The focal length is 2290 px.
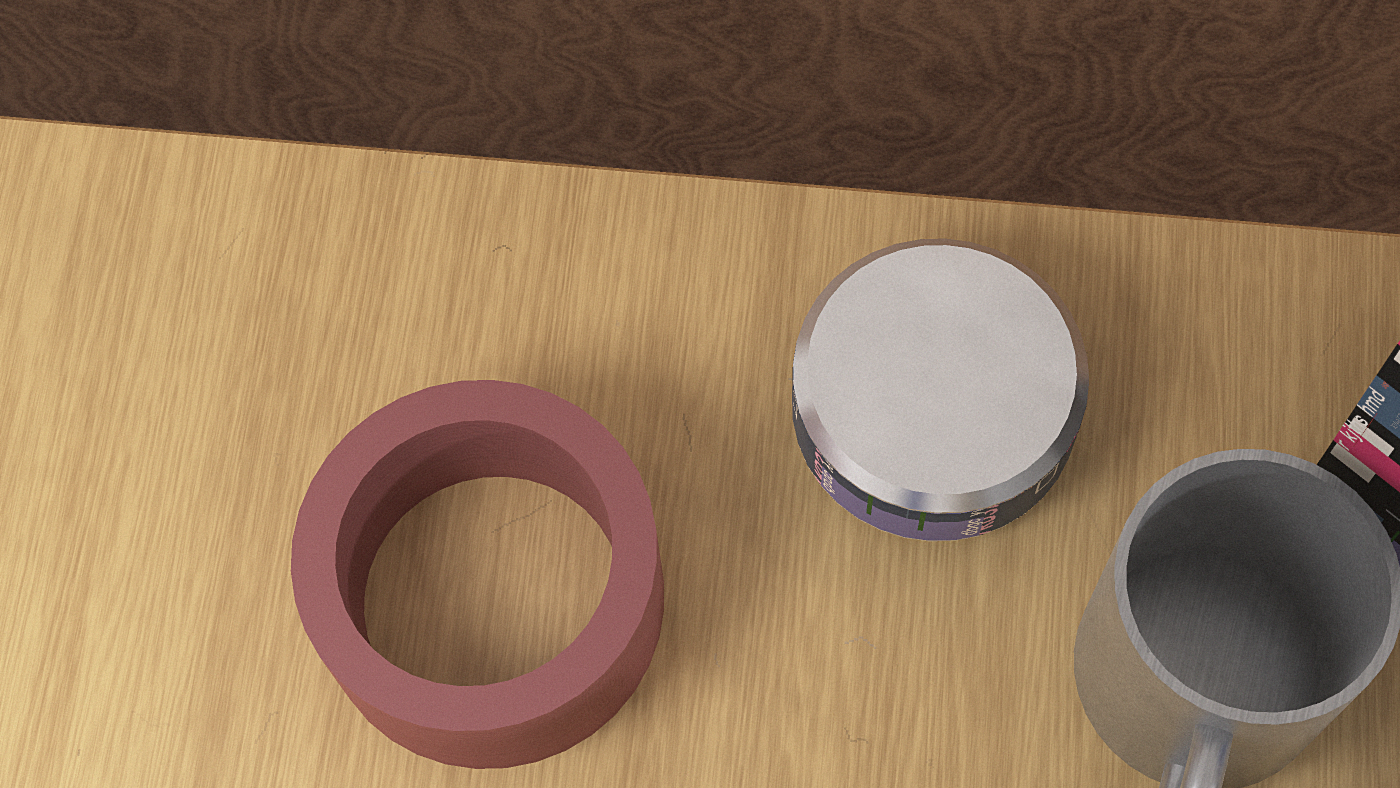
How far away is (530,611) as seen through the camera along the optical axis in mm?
668

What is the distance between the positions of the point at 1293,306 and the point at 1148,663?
0.559 feet

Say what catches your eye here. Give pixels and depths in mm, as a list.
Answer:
- can (938, 389): 652 mm

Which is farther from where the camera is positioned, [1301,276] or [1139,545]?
[1301,276]

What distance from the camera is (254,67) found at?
111.6cm

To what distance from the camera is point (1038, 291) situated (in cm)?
66.3

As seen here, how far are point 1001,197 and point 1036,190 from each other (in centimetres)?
2.0

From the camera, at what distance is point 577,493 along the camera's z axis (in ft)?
2.194

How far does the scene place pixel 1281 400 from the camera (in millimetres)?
686

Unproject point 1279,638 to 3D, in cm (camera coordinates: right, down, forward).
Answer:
(16.6, 7.0, 65.5)

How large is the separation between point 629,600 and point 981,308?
0.135 metres

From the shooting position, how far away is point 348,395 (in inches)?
27.35

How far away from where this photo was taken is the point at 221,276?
71.0cm

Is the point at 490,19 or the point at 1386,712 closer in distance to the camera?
the point at 1386,712

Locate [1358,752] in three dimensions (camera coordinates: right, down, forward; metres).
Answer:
(0.186, 0.101, 0.647)

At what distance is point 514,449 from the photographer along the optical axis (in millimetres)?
659

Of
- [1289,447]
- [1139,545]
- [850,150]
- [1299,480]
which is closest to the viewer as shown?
[1299,480]

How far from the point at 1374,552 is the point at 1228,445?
0.322ft
